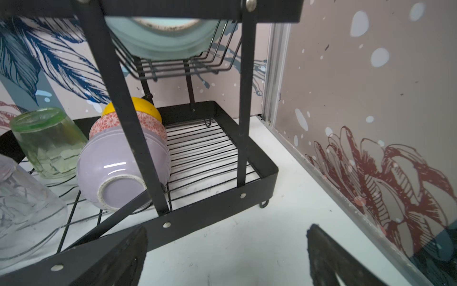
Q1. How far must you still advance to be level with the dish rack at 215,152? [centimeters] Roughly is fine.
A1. 26 centimeters.

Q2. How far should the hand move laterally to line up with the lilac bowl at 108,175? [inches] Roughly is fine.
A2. Left by 5 inches.

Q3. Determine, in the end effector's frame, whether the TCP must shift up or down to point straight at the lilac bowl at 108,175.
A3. Down.

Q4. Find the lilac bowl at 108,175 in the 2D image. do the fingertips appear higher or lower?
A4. Lower.

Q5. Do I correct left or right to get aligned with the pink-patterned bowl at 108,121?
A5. Left.

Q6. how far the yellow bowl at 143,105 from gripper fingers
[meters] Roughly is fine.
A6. 0.29 meters.

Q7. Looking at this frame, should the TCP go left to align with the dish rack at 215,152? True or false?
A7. True.

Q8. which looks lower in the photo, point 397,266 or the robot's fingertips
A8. Point 397,266.

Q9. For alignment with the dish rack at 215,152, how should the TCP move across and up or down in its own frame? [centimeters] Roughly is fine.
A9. Left by 3 centimeters; down by 10 centimeters.

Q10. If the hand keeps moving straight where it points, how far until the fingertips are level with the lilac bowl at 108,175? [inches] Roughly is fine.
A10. 3 inches.

